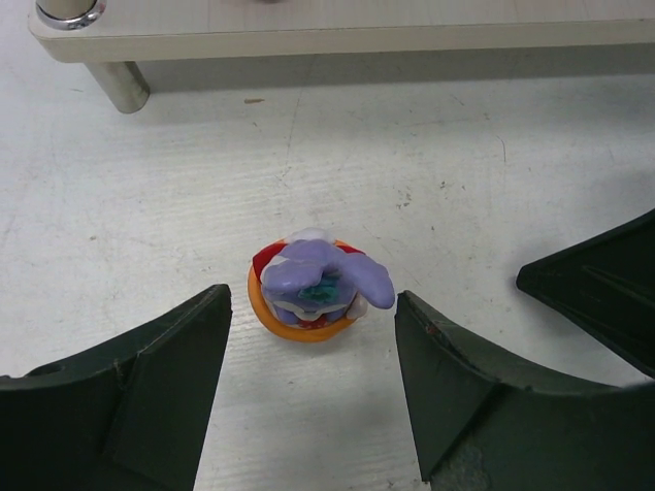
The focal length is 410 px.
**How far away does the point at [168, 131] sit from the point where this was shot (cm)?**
24.4

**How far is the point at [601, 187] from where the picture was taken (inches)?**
9.6

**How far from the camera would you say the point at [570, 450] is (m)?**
0.048

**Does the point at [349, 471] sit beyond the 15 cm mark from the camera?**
yes

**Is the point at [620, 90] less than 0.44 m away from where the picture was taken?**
yes

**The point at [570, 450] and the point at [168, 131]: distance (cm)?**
25.0

